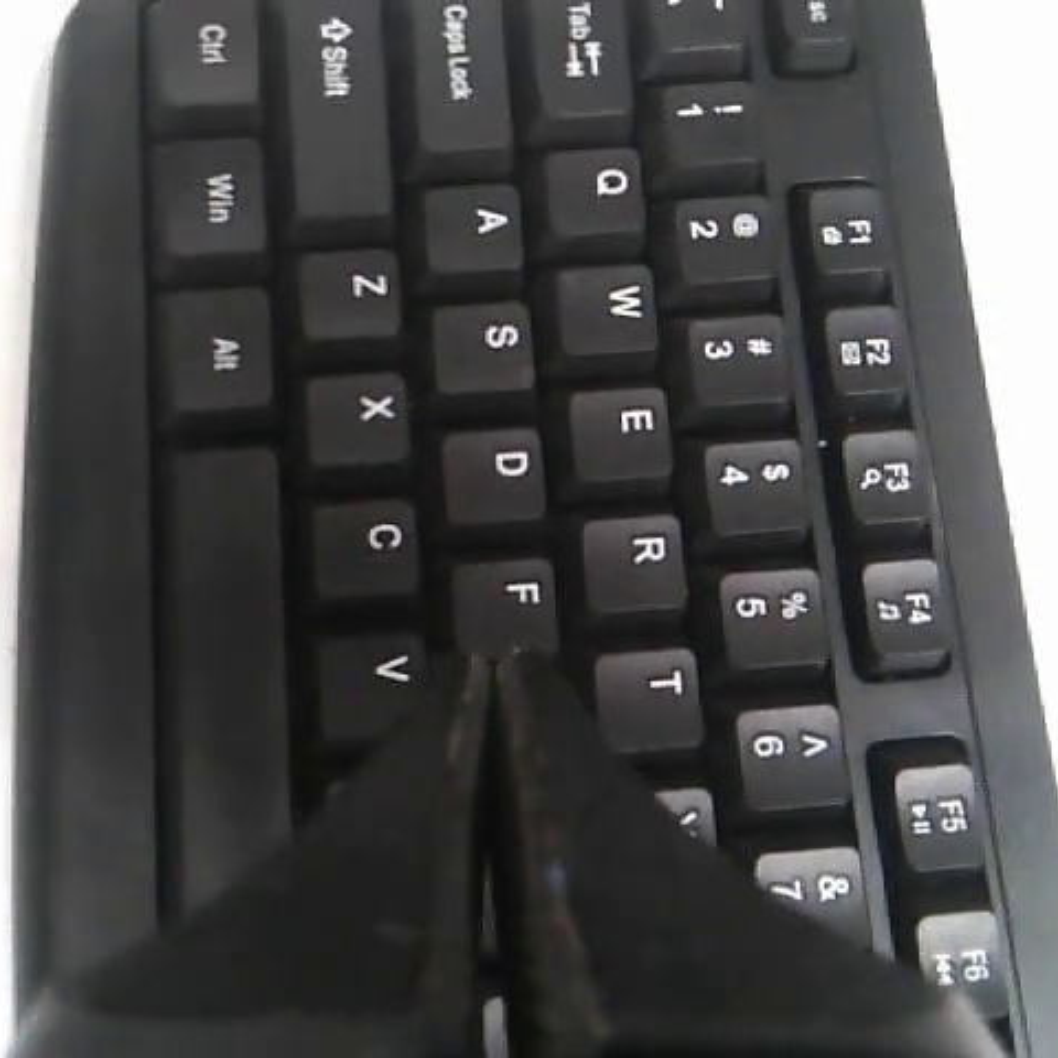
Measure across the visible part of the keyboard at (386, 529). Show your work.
Physical span ≈ 14.5 cm
Endpoints: (25, 529), (1008, 529)
Span in pixels = 1008 − 25 = 983 px
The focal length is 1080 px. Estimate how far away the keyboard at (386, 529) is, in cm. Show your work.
Distance from the camera = focal length × physical span ÷ span in pixels = 1080 × 14.5 ÷ 983 = 15.9 cm
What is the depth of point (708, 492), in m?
0.158
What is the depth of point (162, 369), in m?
0.160
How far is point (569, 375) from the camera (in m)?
0.163
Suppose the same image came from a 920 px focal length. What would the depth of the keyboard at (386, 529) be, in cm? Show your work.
Distance from the camera = focal length × physical span ÷ span in pixels = 920 × 14.5 ÷ 983 = 13.6 cm
